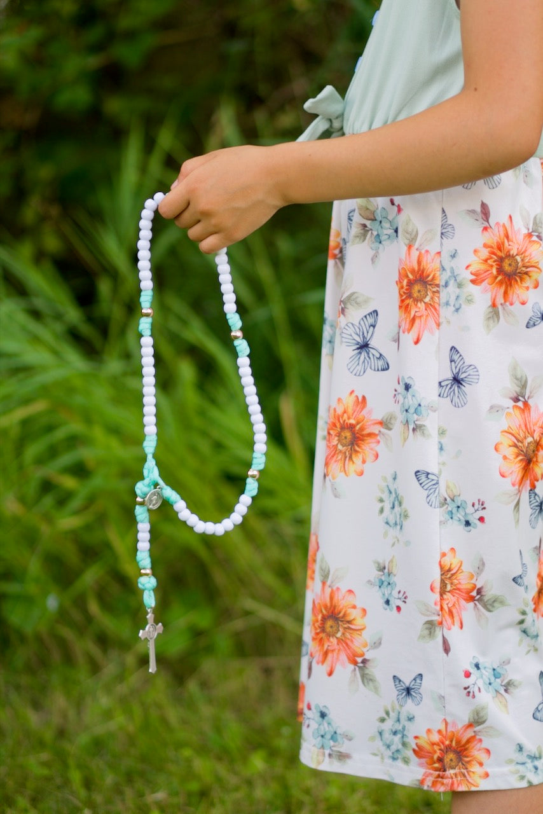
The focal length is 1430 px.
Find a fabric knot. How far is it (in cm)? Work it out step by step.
Pixel: (324, 114)
Edge pixels: (312, 140), (336, 89)
Apparent span = √((336 - 312)² + (140 - 89)²) = 56 px
True span ≈ 3.8 cm
Depth = focal length · true span / apparent span = 1430 · 3.8 / 56 = 97.0 cm
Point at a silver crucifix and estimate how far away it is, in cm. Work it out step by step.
Pixel: (151, 638)
Edge pixels: (151, 608), (151, 671)
Apparent span = 671 - 608 = 63 px
True span ≈ 4.3 cm
Depth = focal length · true span / apparent span = 1430 · 4.3 / 63 = 97.6 cm
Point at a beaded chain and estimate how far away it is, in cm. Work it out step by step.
Pixel: (151, 472)
Edge pixels: (154, 671), (163, 195)
Apparent span = √((163 - 154)² + (671 - 195)²) = 476 px
True span ≈ 32.3 cm
Depth = focal length · true span / apparent span = 1430 · 32.3 / 476 = 97.0 cm
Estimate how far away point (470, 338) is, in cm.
90.2
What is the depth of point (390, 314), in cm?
94.0
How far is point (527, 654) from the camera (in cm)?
90.9
